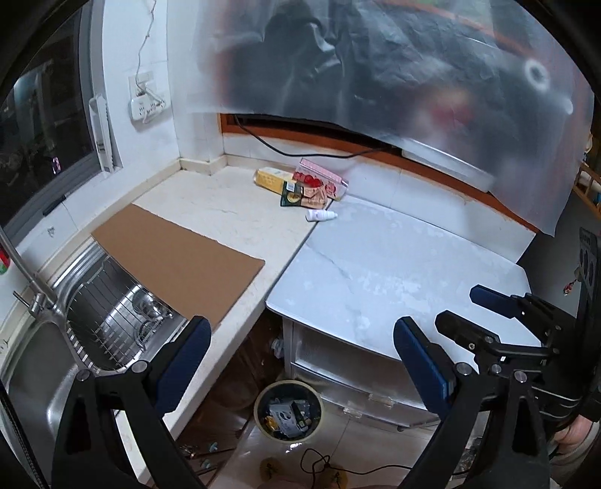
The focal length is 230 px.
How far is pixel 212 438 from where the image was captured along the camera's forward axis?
399 millimetres

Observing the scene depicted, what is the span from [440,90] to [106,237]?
0.838 metres

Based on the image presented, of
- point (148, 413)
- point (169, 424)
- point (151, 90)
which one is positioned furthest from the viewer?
point (151, 90)

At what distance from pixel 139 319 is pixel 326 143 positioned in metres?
0.576

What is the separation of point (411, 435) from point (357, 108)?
1.242 metres

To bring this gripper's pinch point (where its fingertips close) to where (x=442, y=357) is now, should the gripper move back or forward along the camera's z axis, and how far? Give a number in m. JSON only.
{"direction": "back", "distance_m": 0.059}

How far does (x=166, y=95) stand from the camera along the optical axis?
0.501 metres

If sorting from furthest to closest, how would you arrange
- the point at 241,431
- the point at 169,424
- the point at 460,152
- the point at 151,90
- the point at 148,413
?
the point at 241,431
the point at 151,90
the point at 460,152
the point at 169,424
the point at 148,413

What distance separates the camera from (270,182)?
1.931ft

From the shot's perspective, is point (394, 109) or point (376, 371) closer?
point (394, 109)

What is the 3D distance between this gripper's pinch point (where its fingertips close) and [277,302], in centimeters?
24.4

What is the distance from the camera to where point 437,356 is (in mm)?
72

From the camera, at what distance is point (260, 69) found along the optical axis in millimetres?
396

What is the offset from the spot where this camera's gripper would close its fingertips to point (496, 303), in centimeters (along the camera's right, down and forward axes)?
(18.3, 1.0, 2.3)

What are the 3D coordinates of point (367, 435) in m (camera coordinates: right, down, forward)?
(0.296, 0.788, 0.752)

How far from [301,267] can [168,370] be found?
35.8 cm

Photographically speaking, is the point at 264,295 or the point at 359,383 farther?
the point at 359,383

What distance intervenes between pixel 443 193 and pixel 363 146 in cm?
23.0

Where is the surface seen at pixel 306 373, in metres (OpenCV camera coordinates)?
(0.022, 0.356, 0.631)

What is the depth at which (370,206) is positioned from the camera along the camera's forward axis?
22.75 inches

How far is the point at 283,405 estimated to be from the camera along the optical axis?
757 mm

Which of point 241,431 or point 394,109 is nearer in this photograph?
point 394,109

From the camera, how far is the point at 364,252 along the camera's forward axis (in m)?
0.457

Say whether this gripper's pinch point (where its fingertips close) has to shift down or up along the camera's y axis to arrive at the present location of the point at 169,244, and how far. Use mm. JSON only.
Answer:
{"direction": "up", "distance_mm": 57}

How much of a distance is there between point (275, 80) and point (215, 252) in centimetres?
40.3

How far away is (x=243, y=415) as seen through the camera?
2.015 ft

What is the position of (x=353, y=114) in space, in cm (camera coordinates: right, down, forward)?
(11.6, -30.1, 42.1)
